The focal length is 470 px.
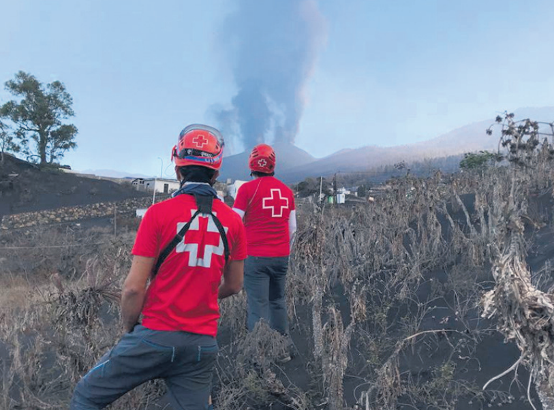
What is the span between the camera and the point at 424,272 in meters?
6.38

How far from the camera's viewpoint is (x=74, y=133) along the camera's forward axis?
38.1 metres

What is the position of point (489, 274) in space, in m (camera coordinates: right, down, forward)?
(2.54, 0.83, 5.62)

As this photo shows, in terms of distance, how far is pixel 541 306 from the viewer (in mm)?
1993

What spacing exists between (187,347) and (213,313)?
8.3 inches

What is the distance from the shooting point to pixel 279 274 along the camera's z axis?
4020mm

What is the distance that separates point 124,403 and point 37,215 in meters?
29.4

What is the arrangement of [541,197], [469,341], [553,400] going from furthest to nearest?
1. [541,197]
2. [469,341]
3. [553,400]

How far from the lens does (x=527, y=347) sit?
207 cm

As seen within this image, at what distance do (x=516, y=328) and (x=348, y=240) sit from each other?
523cm

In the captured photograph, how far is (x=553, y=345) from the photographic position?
6.59ft

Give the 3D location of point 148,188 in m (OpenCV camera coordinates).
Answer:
(-11.75, -1.46, 42.97)

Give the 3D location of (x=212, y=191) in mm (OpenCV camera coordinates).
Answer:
(-309, -67, 2271)

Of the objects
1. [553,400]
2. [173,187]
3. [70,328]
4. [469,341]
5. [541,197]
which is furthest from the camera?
[173,187]

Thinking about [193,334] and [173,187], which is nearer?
[193,334]

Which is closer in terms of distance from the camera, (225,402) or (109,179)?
(225,402)

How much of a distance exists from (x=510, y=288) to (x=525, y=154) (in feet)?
8.51

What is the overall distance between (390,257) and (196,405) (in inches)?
211

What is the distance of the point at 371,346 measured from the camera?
3.99 meters

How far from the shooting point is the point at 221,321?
16.6 feet

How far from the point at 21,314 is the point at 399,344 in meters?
5.02

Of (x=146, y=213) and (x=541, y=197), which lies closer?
(x=146, y=213)

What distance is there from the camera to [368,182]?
4028cm
